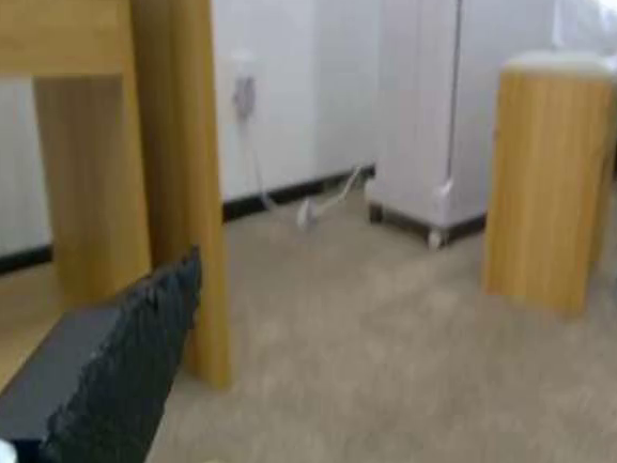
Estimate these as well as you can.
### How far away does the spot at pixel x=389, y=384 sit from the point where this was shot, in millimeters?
About 895 mm.

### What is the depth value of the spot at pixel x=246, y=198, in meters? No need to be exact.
About 1.71 m.

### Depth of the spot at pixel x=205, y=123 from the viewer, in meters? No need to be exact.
About 0.78 m.

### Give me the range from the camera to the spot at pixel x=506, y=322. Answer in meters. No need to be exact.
About 1.07 m.

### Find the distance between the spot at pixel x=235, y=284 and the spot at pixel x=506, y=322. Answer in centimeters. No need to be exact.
About 62 cm.

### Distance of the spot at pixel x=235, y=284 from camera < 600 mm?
No.

